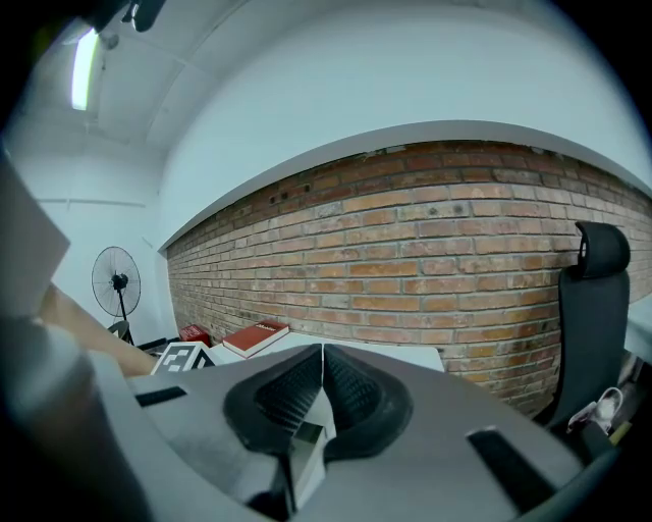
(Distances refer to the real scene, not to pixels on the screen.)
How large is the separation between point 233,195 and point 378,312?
0.815 m

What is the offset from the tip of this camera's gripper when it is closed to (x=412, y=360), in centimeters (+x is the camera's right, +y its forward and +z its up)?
(26.2, 27.3, -23.7)

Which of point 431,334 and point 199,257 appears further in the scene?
point 199,257

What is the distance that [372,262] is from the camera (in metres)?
0.497

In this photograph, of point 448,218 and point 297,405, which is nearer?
point 297,405

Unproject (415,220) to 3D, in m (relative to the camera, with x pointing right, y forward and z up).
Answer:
(0.276, 0.432, 0.132)

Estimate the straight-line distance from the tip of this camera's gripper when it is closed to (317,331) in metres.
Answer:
0.544

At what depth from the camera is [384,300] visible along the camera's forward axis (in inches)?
19.08

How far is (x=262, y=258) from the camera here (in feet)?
2.324

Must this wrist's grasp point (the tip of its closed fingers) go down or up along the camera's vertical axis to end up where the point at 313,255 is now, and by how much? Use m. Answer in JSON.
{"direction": "up", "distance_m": 0.083}

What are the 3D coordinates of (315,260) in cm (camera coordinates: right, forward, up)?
(-4.3, 58.7, 1.0)

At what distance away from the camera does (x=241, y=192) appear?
2.079ft

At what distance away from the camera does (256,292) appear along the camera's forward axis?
74.1 cm

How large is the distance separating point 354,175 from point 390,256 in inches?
12.28

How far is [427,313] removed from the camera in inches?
16.77

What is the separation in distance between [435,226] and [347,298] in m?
0.373

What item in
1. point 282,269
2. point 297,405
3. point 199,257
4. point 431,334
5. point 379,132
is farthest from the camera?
point 199,257

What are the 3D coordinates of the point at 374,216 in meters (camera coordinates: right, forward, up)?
(0.158, 0.486, 0.154)

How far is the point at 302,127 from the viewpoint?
41.2 cm

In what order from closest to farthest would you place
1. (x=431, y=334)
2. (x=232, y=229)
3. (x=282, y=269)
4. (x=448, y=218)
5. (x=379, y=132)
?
(x=379, y=132) → (x=448, y=218) → (x=431, y=334) → (x=282, y=269) → (x=232, y=229)

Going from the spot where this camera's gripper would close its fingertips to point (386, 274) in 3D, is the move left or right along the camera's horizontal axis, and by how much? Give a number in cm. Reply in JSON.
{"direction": "right", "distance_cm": 20.2}

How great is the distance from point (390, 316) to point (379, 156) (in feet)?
1.809

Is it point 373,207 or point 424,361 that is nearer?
point 424,361

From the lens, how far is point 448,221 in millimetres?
387

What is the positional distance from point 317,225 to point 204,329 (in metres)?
1.407

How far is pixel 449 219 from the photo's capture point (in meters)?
0.384

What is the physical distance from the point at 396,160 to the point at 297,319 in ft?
2.359
